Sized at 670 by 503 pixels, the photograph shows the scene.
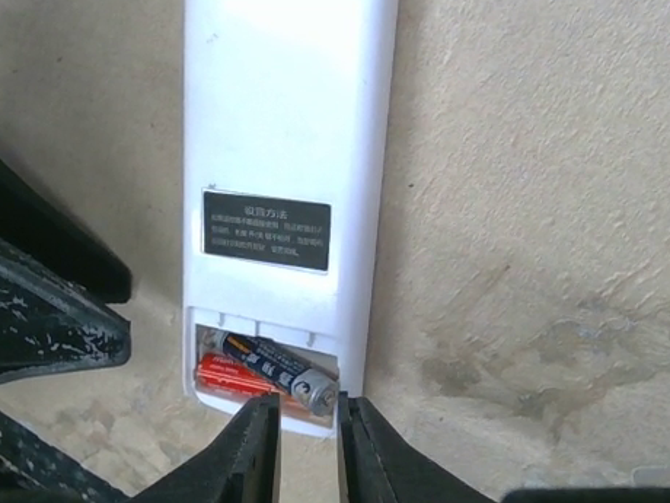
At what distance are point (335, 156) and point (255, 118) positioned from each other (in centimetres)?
2.3

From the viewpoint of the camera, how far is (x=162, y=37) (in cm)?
18.5

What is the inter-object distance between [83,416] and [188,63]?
139mm

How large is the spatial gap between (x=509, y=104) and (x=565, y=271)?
1.68 inches

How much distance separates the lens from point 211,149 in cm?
16.6

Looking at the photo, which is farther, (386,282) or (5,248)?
(386,282)

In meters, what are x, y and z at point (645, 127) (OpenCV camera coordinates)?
(0.069, -0.027, 0.144)

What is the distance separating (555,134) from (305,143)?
5.9 cm

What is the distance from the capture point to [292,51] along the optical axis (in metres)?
0.15

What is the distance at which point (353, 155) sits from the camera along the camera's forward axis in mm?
152

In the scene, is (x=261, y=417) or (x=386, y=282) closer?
(x=261, y=417)

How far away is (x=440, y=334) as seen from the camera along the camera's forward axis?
17.1 cm

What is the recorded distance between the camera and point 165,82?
188 mm

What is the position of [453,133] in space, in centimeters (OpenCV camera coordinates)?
(2.9, -2.9, 16.0)

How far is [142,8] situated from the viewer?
7.33 inches

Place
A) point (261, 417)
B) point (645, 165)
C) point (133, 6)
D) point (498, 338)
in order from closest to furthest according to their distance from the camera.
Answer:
point (261, 417) → point (645, 165) → point (498, 338) → point (133, 6)

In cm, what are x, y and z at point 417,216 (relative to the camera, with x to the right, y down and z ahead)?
(2.1, -0.9, 16.7)

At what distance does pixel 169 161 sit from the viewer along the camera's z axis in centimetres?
19.3

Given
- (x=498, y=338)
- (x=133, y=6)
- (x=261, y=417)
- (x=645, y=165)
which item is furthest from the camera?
(x=133, y=6)

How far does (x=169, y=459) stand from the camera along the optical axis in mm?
217

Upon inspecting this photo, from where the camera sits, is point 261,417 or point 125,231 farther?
point 125,231

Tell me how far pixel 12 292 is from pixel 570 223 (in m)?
0.14

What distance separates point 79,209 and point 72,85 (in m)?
0.04
